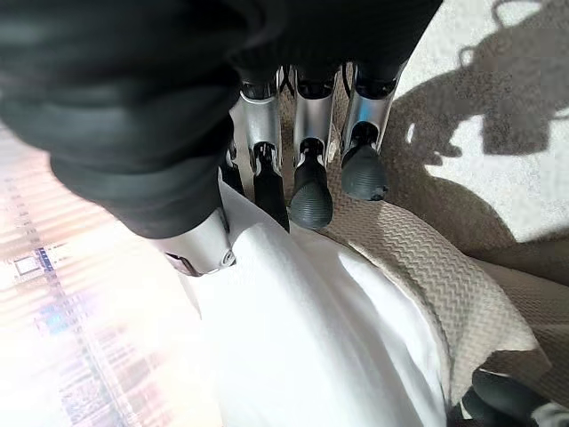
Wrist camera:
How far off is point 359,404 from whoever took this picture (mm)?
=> 91mm.
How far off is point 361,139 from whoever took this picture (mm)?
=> 124mm.
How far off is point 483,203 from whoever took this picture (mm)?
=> 249mm.
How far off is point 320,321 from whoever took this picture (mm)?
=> 91mm.
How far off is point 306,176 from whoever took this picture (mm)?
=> 125mm.
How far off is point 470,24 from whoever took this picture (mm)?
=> 212mm.
